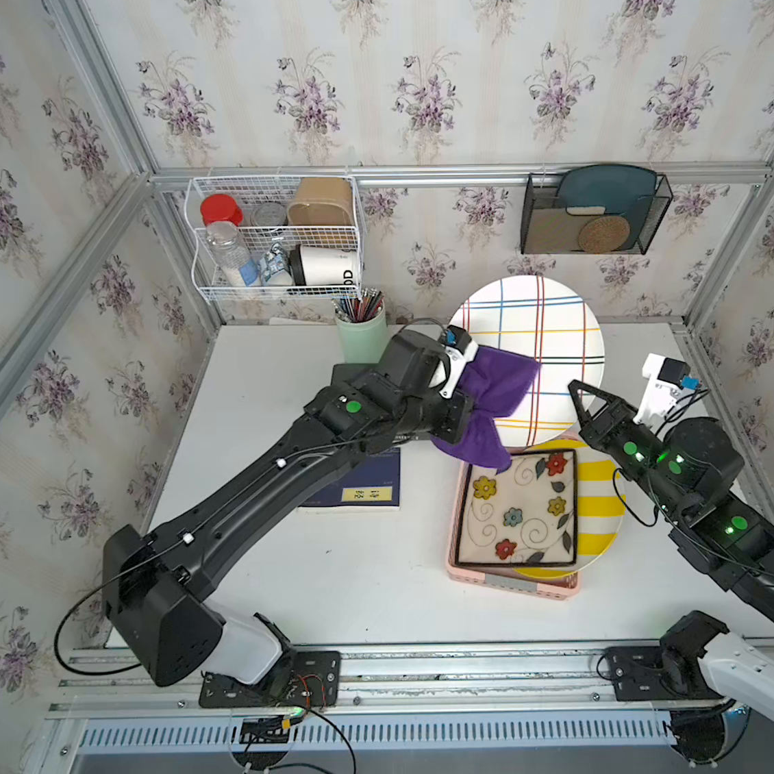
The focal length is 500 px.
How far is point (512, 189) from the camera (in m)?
1.025
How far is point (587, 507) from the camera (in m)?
0.826
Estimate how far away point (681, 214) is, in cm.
106.6
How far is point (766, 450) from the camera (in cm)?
103.0
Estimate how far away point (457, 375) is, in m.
0.660
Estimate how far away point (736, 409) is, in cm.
112.0
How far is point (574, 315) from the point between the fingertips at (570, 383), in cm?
9.6
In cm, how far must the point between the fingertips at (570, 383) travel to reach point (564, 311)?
10.1
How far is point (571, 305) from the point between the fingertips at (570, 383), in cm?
10.9
